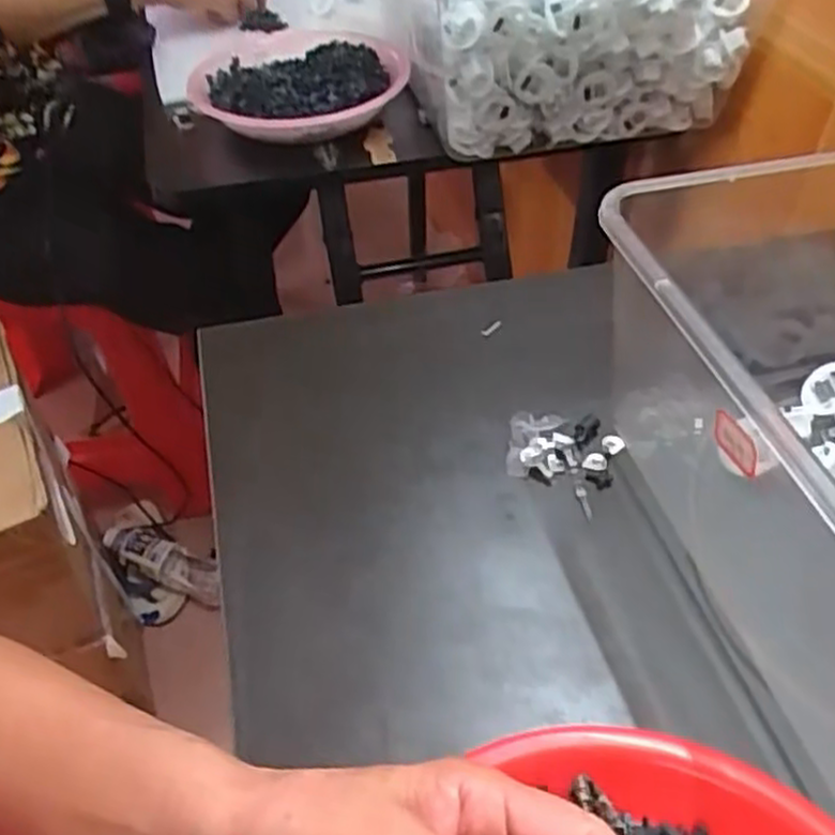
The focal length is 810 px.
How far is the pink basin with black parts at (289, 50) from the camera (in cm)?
71.3
